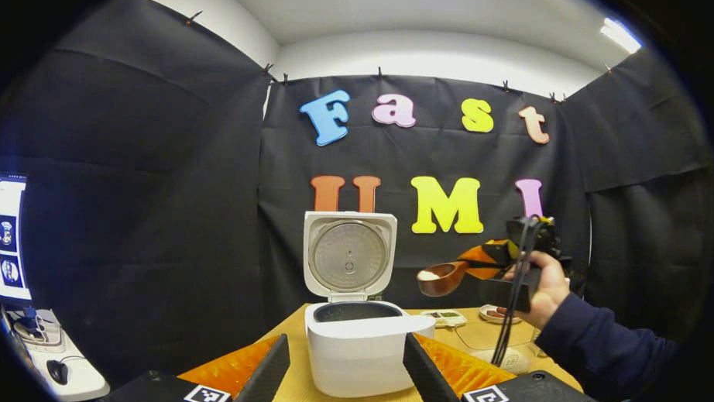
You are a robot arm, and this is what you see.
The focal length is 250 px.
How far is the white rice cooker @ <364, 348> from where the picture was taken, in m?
0.30 m
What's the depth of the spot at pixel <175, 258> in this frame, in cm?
68 cm
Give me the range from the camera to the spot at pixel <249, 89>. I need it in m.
1.08 m
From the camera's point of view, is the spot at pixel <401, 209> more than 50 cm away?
yep
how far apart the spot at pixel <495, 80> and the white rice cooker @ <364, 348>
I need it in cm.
185 cm
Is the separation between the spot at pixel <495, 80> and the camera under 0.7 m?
nope
